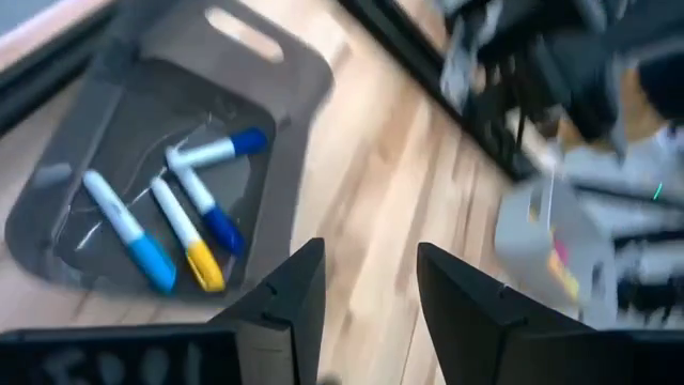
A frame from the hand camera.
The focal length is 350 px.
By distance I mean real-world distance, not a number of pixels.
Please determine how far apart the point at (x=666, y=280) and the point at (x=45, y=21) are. ~40.2 inches.
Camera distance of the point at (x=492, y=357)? ~2.5 inches.
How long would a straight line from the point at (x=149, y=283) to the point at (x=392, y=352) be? ~8.9 inches.
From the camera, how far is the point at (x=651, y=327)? ~28.8 inches.
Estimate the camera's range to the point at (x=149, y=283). ~9.0 inches.
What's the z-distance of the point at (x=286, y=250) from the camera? ~9.3 inches.
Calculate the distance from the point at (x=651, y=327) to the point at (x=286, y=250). ~34.9 inches.
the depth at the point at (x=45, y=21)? ~8.9 inches.
